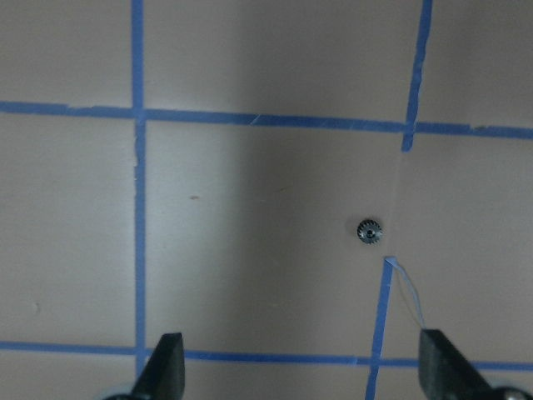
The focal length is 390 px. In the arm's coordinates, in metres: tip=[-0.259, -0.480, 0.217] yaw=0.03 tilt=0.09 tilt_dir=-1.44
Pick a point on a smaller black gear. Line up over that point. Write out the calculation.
Smaller black gear: pixel (369, 229)
Spot straight below the gripper: (281, 217)
Error right in the picture ≈ 0.083 m
Error up in the picture ≈ -0.011 m
Picture right, in the arm's axes = (cos(yaw), sin(yaw)) = (cos(0.03), sin(0.03)) = (1.000, 0.030)
Picture up, in the arm's axes = (-sin(yaw), cos(yaw)) = (-0.030, 1.000)
Move = error right · picture right + error up · picture up = 0.083 · (1.000, 0.030) + (-0.011) · (-0.030, 1.000) = (0.083, -0.009) m
Target = tip + move = (-0.259, -0.480) + (0.083, -0.009) = (-0.176, -0.489) m
Distance to move = √(0.083² + (-0.009)²) = 0.083 m
Lined up before the move (within 0.02 m)? 0.083 ≥ 0.02, so no
